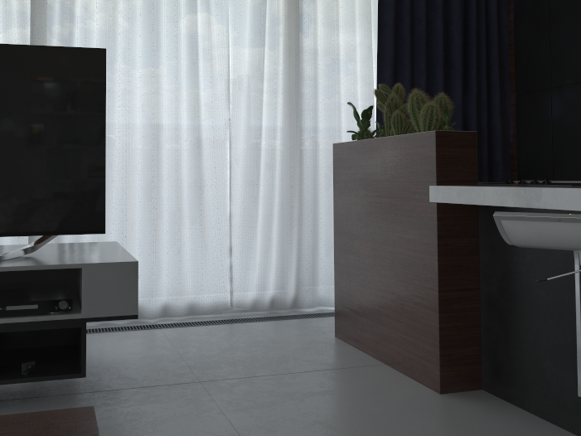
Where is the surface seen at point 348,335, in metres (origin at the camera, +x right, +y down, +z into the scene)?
(0.28, 0.55, 3.57)

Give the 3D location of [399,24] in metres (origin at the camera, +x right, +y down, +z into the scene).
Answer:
(0.69, -1.22, 4.53)

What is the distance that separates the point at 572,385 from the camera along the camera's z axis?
2.33 metres

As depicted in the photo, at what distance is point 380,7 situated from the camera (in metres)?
4.45

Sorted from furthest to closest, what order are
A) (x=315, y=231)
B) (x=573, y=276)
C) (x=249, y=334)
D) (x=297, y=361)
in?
(x=315, y=231) → (x=249, y=334) → (x=297, y=361) → (x=573, y=276)

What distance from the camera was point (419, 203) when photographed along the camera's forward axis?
2841mm

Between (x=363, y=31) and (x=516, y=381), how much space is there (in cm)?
257

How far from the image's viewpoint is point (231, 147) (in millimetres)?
4256

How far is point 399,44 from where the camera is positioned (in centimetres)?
454

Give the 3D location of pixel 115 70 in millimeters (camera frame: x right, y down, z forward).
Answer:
(-982, -828, 4039)

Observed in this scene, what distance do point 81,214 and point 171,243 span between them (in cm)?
147

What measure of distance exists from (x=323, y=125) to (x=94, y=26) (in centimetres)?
147

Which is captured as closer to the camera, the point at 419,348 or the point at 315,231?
the point at 419,348

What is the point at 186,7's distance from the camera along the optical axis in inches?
163

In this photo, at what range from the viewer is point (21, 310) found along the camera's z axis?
2500 millimetres

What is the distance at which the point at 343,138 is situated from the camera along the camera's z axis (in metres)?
4.52

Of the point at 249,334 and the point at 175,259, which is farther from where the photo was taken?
the point at 175,259

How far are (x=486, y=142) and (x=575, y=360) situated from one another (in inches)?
103

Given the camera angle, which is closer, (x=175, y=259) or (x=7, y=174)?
(x=7, y=174)

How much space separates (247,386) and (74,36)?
223cm

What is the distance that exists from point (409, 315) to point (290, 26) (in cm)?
211

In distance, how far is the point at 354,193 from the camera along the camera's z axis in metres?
3.44

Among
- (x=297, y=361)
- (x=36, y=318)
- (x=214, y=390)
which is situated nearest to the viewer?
(x=36, y=318)
